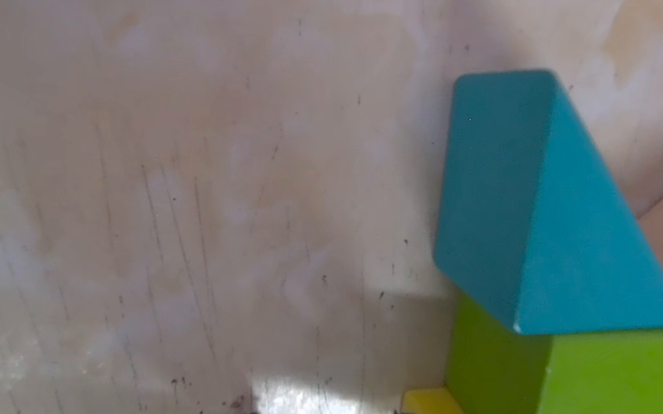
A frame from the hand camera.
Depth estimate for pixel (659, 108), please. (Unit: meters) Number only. 0.108
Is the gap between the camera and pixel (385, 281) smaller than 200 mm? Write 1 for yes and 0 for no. 1
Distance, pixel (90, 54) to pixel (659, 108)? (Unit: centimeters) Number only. 12.8
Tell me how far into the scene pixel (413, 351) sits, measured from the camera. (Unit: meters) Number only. 0.106
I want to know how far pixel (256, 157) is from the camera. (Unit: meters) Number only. 0.085
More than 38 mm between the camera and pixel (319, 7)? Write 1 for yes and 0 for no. 1
